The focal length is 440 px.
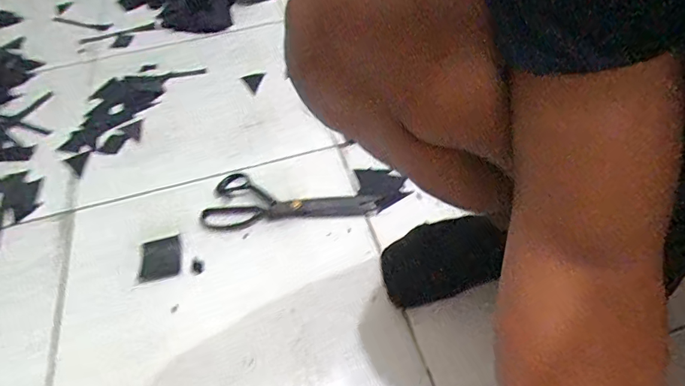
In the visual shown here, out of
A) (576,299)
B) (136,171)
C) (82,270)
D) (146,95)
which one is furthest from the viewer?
(146,95)

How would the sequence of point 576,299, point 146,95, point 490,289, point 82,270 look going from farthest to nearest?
1. point 146,95
2. point 82,270
3. point 490,289
4. point 576,299

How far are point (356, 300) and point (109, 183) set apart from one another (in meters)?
0.405

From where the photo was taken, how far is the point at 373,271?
539 millimetres

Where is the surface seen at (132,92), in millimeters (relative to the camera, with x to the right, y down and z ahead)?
(-364, -175, 764)

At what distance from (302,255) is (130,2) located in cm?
80.1

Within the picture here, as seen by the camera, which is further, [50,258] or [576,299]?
[50,258]

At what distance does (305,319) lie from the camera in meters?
0.504

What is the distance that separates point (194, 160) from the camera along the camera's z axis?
2.291 feet

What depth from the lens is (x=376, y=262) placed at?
1.797 ft

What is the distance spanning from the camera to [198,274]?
553 mm

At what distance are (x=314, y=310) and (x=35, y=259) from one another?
37.7cm

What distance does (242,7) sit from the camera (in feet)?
2.934

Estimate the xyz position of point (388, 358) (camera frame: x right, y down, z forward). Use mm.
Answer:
(50, 178, 476)

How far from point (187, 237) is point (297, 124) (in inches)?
10.26

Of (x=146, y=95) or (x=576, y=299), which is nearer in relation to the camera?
(x=576, y=299)

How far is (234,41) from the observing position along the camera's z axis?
0.892 m

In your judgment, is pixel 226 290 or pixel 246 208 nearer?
pixel 226 290

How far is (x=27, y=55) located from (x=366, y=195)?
74.0 centimetres

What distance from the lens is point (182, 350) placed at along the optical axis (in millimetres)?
489

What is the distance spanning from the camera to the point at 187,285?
54.6cm

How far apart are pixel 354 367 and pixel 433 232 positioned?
0.626ft

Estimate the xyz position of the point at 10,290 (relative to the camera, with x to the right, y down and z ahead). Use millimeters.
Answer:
(-414, 121, 551)
